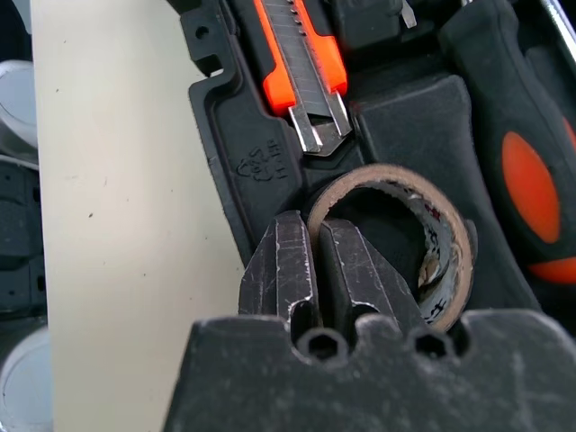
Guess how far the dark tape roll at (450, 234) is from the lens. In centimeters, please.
9.5

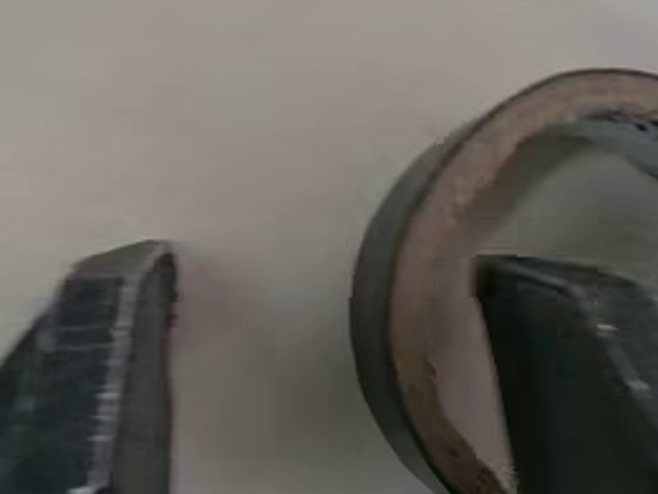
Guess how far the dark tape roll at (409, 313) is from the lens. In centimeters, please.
9.9

